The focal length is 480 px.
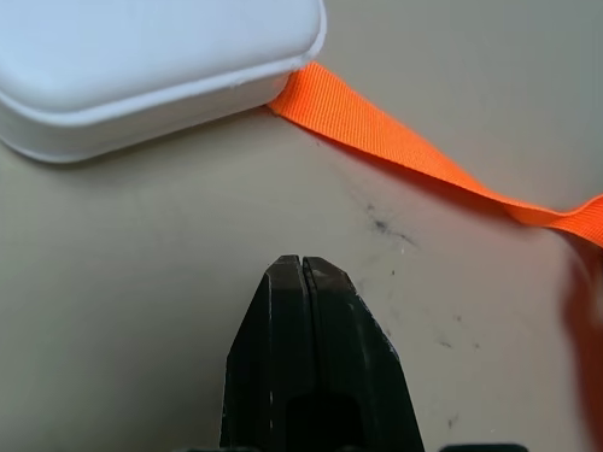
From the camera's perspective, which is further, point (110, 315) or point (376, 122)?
point (376, 122)

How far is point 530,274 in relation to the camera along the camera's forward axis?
0.188 m

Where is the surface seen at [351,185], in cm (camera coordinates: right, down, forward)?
(1.6, -1.3, 15.6)

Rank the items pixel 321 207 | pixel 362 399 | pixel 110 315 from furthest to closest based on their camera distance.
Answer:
pixel 321 207, pixel 110 315, pixel 362 399

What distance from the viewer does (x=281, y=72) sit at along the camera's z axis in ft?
0.413

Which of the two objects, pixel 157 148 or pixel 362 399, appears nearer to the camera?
pixel 362 399

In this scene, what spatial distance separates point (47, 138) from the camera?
0.098 metres

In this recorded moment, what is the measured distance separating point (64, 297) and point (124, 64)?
0.175 ft

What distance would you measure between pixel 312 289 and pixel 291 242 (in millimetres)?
45

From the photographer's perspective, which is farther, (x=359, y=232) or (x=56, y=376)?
(x=359, y=232)

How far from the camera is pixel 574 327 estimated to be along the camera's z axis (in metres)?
0.194

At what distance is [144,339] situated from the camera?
0.363 ft

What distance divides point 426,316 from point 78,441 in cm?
11.0

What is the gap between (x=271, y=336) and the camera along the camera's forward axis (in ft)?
0.278

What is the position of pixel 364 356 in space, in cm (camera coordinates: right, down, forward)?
(1.1, 2.3, 8.4)

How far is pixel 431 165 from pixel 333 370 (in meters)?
0.106

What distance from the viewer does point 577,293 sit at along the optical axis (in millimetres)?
200

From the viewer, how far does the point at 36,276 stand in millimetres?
101

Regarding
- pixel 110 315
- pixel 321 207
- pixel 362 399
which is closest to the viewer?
pixel 362 399

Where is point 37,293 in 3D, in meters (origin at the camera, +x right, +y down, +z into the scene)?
(-0.059, 0.015, 0.100)

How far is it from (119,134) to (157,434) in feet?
0.233

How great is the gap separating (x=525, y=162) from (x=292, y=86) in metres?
0.105

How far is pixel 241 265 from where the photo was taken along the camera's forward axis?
13.0 centimetres
